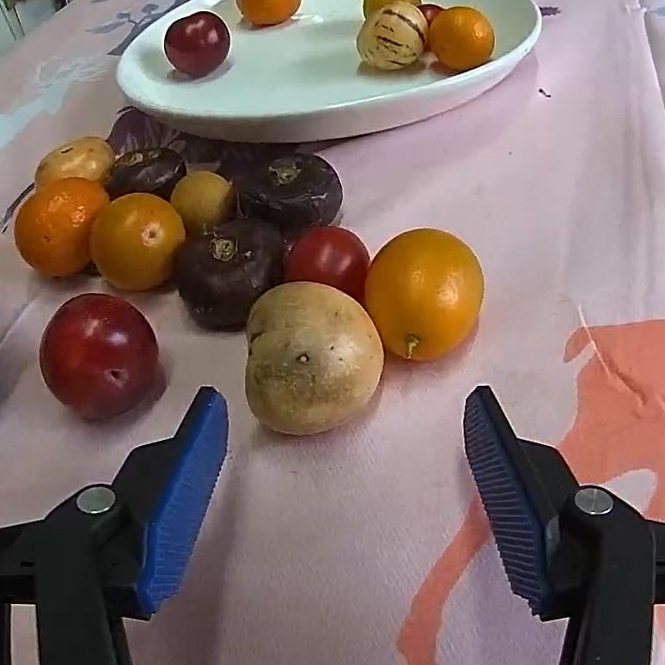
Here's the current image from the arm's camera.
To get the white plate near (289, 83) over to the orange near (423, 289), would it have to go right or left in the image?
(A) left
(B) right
(B)
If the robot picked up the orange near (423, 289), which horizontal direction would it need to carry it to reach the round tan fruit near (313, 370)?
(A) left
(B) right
(A)
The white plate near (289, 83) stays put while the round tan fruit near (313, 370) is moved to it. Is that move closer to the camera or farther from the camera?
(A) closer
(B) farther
(B)
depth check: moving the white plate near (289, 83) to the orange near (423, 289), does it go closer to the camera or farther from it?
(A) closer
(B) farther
(A)
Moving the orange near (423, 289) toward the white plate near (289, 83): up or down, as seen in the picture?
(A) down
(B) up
(B)
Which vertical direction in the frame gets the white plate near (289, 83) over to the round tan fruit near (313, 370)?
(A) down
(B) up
(A)
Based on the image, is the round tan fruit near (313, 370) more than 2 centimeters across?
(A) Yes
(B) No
(A)
